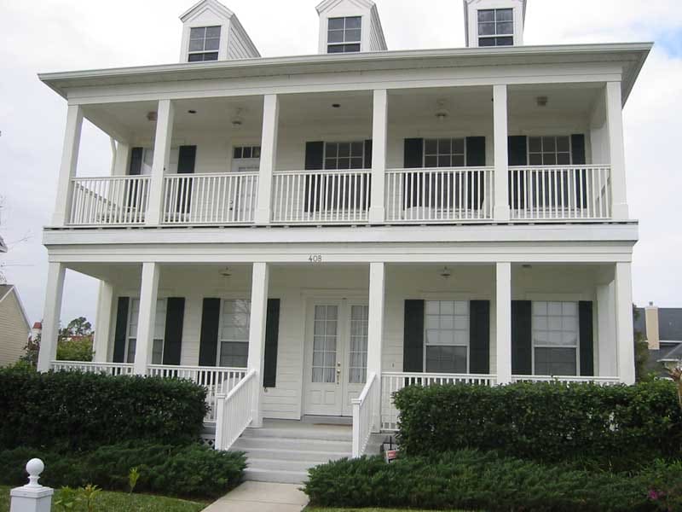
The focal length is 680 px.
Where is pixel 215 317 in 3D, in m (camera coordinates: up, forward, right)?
(-1.30, 14.26, -2.65)

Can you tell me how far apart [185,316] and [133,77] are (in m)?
5.00

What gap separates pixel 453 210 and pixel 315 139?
3751mm

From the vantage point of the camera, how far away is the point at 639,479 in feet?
27.8

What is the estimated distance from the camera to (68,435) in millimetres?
10953

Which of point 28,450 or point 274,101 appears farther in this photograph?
point 274,101

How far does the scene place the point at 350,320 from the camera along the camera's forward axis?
13.8m

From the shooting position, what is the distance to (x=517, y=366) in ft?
42.0

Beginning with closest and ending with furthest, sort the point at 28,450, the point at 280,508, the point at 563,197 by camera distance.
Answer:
the point at 280,508 → the point at 28,450 → the point at 563,197

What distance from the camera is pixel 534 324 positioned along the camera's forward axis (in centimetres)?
1312

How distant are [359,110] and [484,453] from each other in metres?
7.23

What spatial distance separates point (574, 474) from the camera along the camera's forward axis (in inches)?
339

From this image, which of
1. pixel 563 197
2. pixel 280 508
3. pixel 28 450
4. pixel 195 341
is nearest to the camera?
pixel 280 508

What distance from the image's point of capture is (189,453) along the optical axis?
31.7 feet

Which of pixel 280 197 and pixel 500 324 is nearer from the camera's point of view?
pixel 500 324

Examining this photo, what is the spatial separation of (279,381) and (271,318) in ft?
4.18

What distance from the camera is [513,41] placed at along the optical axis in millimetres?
13516

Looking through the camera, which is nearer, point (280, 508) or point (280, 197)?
point (280, 508)

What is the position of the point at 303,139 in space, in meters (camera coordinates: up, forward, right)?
(2.50, 14.58, -0.80)

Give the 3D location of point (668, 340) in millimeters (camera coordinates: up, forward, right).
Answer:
(-5892, 47531, 22998)

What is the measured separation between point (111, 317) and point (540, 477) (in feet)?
33.4

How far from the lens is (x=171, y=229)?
12.8 metres

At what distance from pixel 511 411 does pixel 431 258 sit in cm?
309
